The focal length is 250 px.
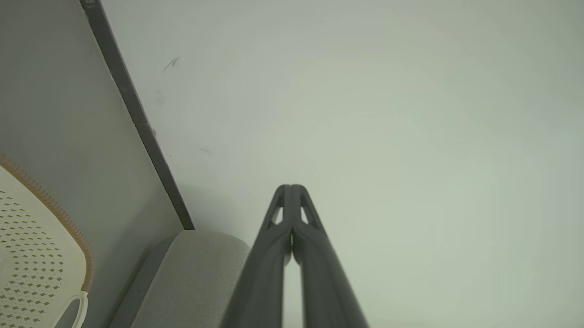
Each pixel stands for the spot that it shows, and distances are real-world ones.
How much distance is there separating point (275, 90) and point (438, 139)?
0.48 m

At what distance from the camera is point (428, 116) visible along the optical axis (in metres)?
0.68

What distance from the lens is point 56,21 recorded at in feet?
1.77

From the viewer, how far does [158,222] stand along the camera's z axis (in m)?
0.88

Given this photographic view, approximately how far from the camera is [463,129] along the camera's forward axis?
67.1 cm

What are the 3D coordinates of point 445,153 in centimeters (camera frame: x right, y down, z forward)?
(45.1, -3.1, 70.1)

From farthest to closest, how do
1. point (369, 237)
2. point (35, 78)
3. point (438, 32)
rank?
1. point (369, 237)
2. point (438, 32)
3. point (35, 78)

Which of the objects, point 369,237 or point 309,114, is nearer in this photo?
point 309,114

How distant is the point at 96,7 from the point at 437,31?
0.84m

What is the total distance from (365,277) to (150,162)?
0.95 meters

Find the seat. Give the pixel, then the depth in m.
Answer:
(190, 274), 0.684 m

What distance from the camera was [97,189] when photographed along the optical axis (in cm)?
64.8

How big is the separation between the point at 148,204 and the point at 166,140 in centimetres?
25.4

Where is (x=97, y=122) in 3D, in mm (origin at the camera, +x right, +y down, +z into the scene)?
(-519, -111, 645)

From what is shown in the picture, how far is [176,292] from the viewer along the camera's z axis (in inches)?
25.41

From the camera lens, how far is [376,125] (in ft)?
2.39

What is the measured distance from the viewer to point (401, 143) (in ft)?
2.45

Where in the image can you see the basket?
[18,243]

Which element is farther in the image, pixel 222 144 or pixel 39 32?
pixel 222 144
